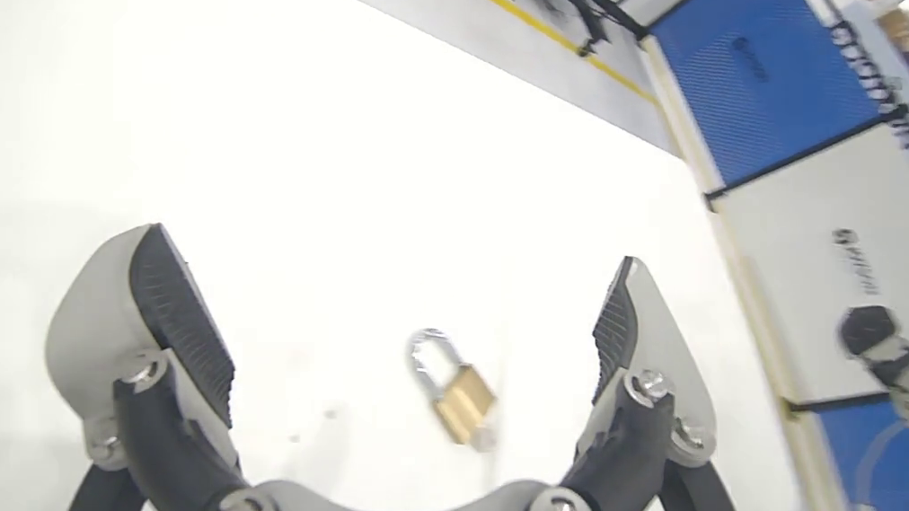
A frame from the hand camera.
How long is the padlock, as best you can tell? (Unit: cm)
9.5
